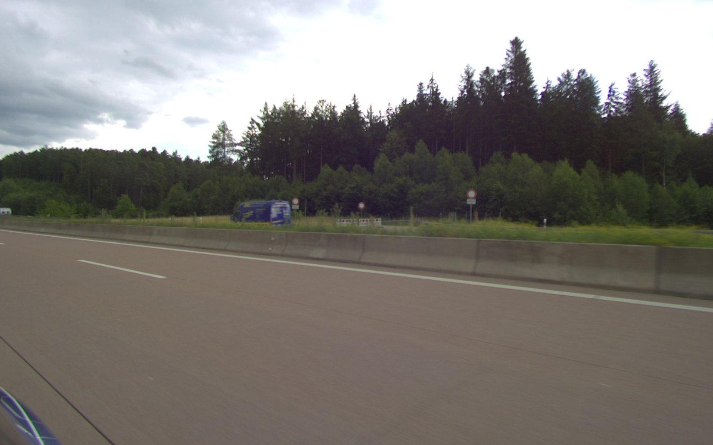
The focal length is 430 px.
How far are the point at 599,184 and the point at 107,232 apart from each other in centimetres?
5833

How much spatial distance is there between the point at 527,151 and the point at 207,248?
221ft

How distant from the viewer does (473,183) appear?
6734 cm

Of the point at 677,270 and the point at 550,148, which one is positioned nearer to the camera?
the point at 677,270

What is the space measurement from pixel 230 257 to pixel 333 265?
473cm

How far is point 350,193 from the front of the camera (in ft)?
243

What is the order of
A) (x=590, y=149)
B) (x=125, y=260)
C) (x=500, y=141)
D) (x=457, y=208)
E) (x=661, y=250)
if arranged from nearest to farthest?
1. (x=661, y=250)
2. (x=125, y=260)
3. (x=457, y=208)
4. (x=590, y=149)
5. (x=500, y=141)

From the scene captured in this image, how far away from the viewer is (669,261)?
7.39 meters

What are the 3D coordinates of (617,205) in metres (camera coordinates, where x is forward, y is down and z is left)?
(50.13, -1.95, -30.98)

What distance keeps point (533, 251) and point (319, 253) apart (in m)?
6.51

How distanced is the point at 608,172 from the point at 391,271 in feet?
241

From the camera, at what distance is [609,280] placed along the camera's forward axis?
791 centimetres

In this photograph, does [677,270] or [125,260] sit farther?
[125,260]

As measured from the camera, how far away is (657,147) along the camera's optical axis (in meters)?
70.4

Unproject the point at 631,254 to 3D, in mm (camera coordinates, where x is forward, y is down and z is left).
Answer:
(7778, 570, -5053)

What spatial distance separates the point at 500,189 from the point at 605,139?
30562 millimetres

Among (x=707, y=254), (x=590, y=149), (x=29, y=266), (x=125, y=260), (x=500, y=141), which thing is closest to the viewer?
(x=707, y=254)

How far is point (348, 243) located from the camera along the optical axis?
12.6 meters

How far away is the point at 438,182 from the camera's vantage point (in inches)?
2708

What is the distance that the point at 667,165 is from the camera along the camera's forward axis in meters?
76.4

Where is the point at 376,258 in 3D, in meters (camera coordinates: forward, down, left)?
(11.78, 0.95, -0.56)

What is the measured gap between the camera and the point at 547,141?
77087 millimetres

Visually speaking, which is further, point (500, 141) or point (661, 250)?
point (500, 141)
